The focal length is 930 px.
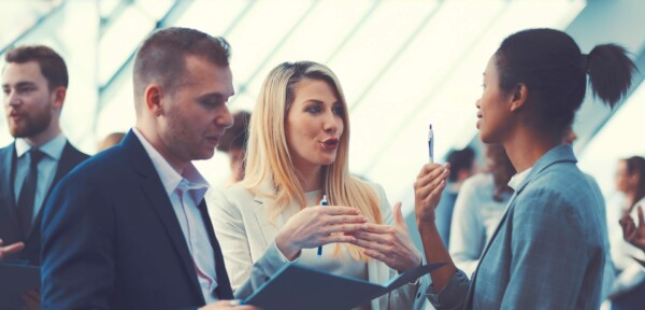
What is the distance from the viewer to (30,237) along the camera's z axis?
3107 mm

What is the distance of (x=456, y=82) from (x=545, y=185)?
8.68 metres

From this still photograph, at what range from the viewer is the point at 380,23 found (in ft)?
33.0

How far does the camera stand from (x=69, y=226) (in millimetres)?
1802

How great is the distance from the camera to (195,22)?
341 inches

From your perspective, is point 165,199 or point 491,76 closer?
point 165,199

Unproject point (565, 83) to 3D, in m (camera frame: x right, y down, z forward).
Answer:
(0.62, -0.18, 2.38)

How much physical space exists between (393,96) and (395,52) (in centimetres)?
50

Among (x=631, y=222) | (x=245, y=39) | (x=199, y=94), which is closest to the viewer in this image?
(x=199, y=94)

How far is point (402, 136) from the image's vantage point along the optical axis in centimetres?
1062

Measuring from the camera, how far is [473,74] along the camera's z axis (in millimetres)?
10891

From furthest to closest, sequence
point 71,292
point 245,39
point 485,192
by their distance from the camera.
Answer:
1. point 245,39
2. point 485,192
3. point 71,292

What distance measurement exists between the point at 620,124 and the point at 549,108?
7.42 metres

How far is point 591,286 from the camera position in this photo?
2244 mm

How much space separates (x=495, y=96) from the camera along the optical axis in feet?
8.00

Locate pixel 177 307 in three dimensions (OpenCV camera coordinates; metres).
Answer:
(-0.30, 0.31, 1.92)

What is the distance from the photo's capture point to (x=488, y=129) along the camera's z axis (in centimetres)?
245

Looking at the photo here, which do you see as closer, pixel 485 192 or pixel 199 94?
pixel 199 94

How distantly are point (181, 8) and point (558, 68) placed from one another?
644 cm

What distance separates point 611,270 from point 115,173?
112 inches

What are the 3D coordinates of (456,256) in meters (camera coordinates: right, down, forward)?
(0.65, 0.50, 4.57)

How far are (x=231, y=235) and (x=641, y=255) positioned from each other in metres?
2.34

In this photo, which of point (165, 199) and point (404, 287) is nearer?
point (165, 199)
